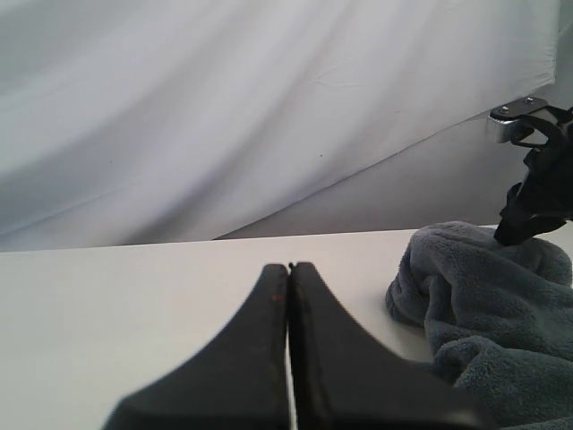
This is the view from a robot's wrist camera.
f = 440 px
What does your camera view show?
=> A crumpled dark grey cloth lies at the right of a plain white table, with a black gripper-like device touching it, a white sheet hanging behind, and a dark tapered shape in the foreground.
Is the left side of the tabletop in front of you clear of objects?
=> Yes, it's empty.
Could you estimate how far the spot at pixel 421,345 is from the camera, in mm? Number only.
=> 385
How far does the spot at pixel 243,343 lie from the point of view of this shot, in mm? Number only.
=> 76
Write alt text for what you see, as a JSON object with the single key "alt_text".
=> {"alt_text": "A rumpled dark grey cloth on a white tabletop, with a black mechanical device at its upper edge and a white sheet in the background."}
